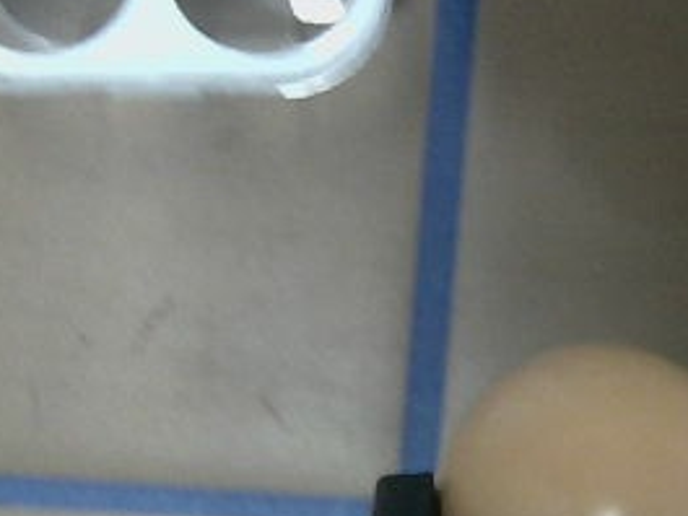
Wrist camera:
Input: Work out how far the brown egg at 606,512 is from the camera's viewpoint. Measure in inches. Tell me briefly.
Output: Seen from the camera, the brown egg at 606,512 lies at a depth of 5.3 in.
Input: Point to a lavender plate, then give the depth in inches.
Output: This photo doesn't show any lavender plate.
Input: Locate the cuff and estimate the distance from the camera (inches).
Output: This photo doesn't show any cuff.
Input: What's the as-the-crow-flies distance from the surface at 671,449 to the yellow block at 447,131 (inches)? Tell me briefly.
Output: I can't find the yellow block in this picture.
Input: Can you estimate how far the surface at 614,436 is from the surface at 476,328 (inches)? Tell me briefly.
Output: From the surface at 476,328 to the surface at 614,436 it is 6.2 in.
